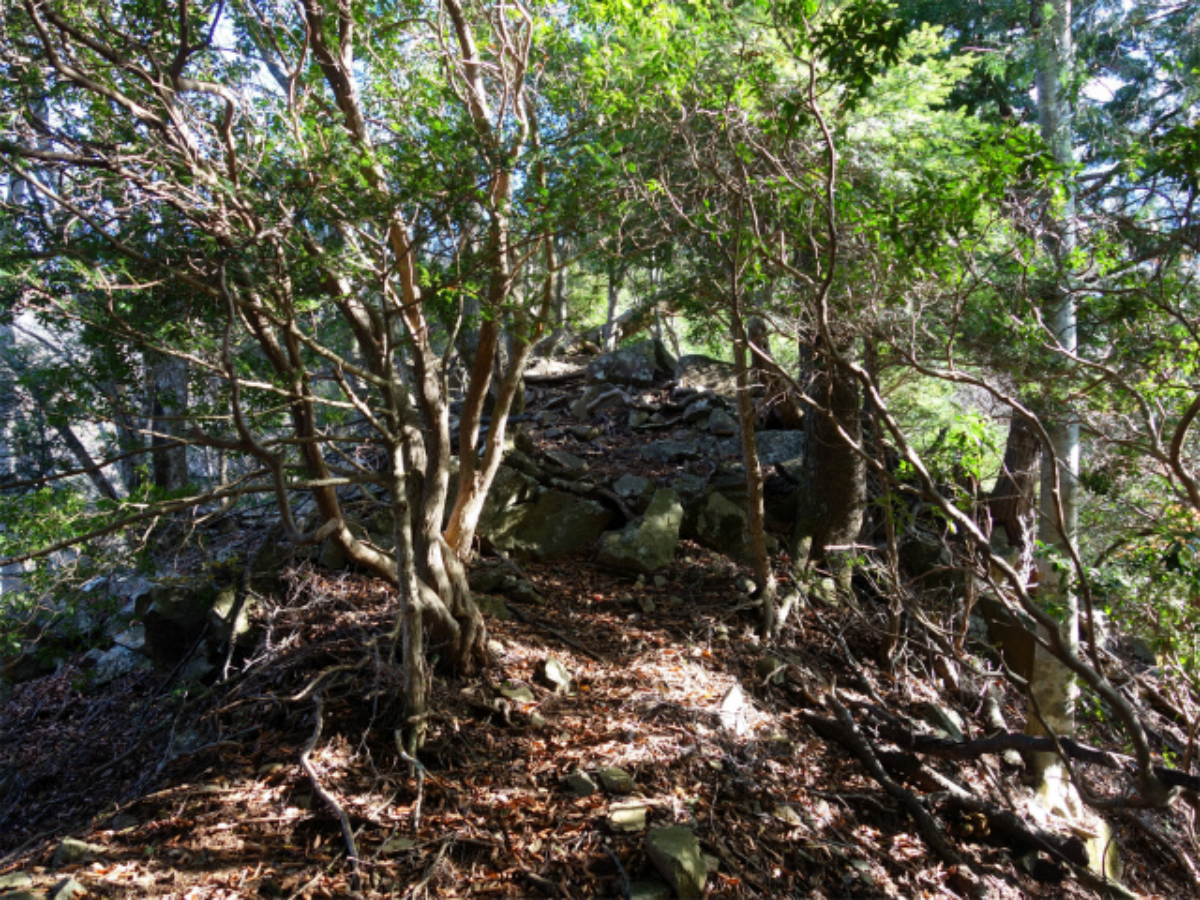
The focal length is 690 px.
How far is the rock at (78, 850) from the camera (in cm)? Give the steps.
Opposite edges: (53, 858), (105, 849)
Physical size ≈ 26.2 cm
Size in the image = √((105 − 53)² + (858 − 849)²) = 53 px
Depth = focal length × physical size ÷ size in the image = 690 × 26.2 ÷ 53 = 341.1 cm
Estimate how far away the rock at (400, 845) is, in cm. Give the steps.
Opposite edges: (380, 846), (416, 844)
Physical size ≈ 18.5 cm
Size in the image = √((416 − 380)² + (846 − 844)²) = 36 px
Depth = focal length × physical size ÷ size in the image = 690 × 18.5 ÷ 36 = 354.6 cm
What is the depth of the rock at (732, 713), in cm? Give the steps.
Opposite edges: (738, 683), (737, 736)
Physical size ≈ 39.5 cm
Size in the image = √((738 − 737)² + (736 − 683)²) = 53 px
Depth = focal length × physical size ÷ size in the image = 690 × 39.5 ÷ 53 = 514.2 cm
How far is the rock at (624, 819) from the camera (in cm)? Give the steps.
Opposite edges: (606, 817), (647, 817)
Physical size ≈ 22.6 cm
Size in the image = 647 − 606 = 41 px
Depth = focal length × physical size ÷ size in the image = 690 × 22.6 ÷ 41 = 380.3 cm
